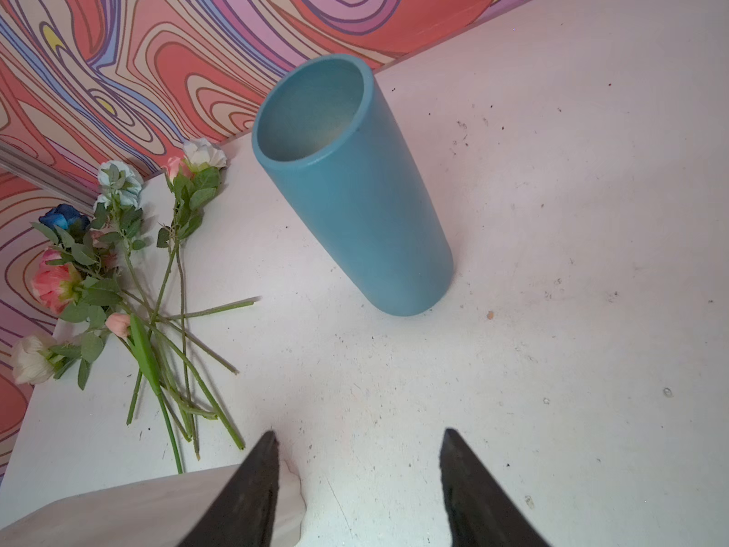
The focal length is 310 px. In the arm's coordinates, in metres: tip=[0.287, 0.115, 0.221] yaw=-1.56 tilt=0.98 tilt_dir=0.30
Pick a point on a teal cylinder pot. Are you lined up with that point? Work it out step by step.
Teal cylinder pot: pixel (330, 149)
Spot straight below the gripper: (452, 440)
Gap right in the image ≈ -0.012 m
Gap up in the image ≈ 0.114 m
Image right, in the arm's axes = (cos(yaw), sin(yaw)) = (cos(-1.56), sin(-1.56)) = (0.011, -1.000)
Image up, in the arm's axes = (-sin(yaw), cos(yaw)) = (1.000, 0.011)
Move = gap right · image right + gap up · image up = -0.012 · (0.011, -1.000) + 0.114 · (1.000, 0.011) = (0.114, 0.013) m
Target = tip + move = (0.287, 0.115) + (0.114, 0.013) = (0.401, 0.128) m
Distance to move = √(0.114² + 0.013²) = 0.115 m
Lined up (within 0.02 m)? 0.115 ≥ 0.02, so no
